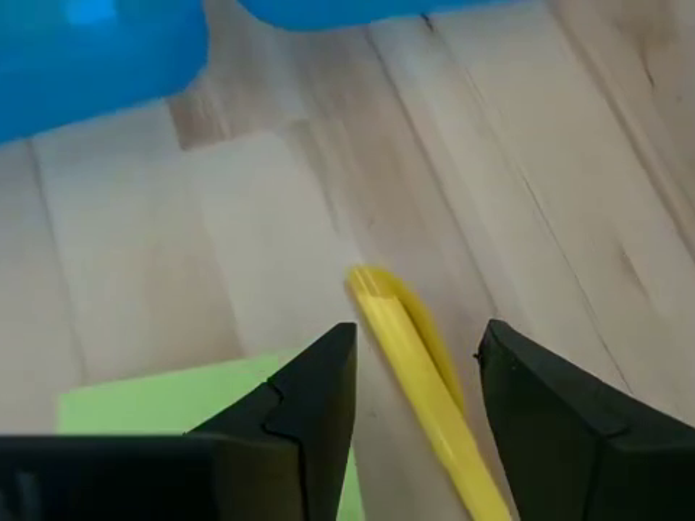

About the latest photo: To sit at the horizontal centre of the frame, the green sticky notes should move right.
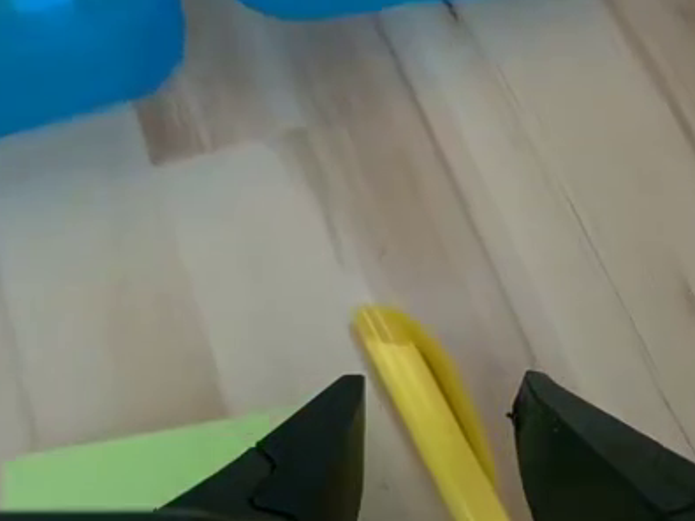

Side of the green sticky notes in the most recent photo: left.
